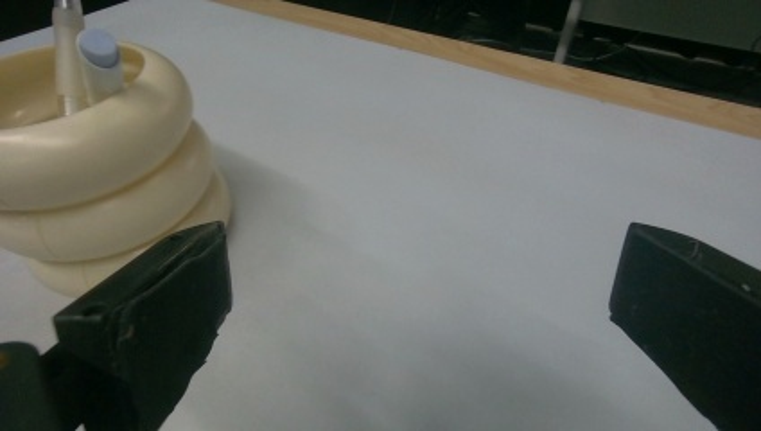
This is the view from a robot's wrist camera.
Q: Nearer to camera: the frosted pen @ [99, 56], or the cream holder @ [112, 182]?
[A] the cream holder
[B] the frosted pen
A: [B]
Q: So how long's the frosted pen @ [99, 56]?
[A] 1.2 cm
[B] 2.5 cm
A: [B]
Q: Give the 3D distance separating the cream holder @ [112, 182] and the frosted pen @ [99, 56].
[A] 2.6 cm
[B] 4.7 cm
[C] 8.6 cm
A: [B]
